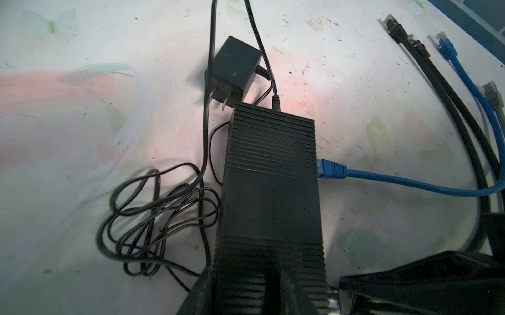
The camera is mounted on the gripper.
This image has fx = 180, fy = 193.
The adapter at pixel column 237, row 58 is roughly 3.5 cm across.
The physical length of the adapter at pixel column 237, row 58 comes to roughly 5.4 cm.
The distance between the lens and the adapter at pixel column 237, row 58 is 15.3 cm.
